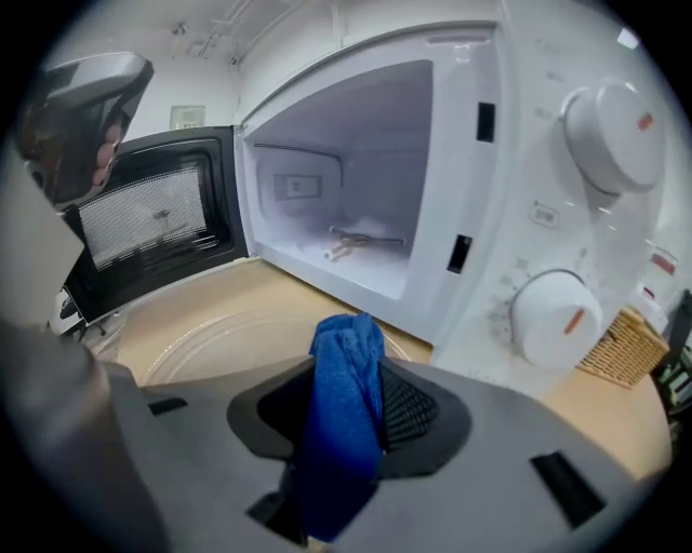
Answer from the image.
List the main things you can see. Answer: Microwave, blue cloth, glass plate, wicker basket, gripper
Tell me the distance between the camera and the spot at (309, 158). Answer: About 31.0 centimetres from the camera.
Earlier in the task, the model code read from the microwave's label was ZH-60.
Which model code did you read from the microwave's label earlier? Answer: The model code I read from the label was ZH-60.
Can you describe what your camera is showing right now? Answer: A gripper holds a blue cloth in front of an open white microwave on a light wooden surface, with a clear glass plate lying in front of it.
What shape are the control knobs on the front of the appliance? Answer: Round
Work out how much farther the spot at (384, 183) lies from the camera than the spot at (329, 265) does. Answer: 15.3 centimetres farther.
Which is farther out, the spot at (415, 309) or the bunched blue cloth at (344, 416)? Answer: The spot at (415, 309), it's more distant.
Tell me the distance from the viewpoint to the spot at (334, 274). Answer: Maybe 17.6 centimetres.
